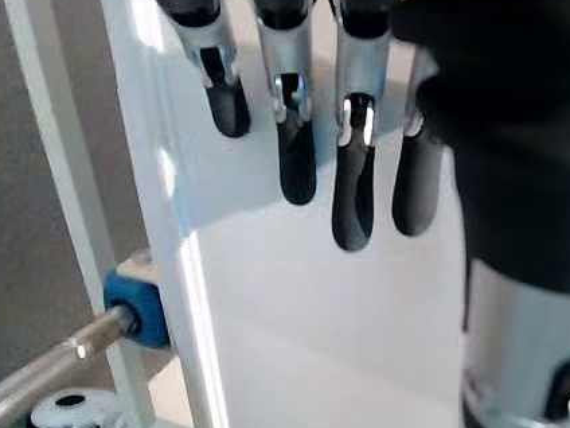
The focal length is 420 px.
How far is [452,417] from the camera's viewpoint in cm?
16.6

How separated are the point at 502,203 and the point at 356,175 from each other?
80mm

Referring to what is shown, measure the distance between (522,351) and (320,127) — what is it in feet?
0.335

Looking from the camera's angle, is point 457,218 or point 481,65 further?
point 457,218

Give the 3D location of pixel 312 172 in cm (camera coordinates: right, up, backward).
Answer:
(1.0, 1.4, -14.8)

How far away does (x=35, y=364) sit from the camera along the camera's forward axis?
0.258m

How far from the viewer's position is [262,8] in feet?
0.374

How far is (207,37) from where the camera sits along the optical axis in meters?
0.126

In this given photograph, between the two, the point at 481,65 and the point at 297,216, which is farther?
the point at 297,216

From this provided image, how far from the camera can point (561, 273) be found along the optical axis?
5.2 cm

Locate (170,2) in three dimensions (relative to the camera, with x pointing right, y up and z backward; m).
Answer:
(-0.025, 0.048, -0.107)

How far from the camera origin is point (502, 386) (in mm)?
64

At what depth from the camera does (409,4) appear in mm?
57

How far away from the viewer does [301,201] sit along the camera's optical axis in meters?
0.155
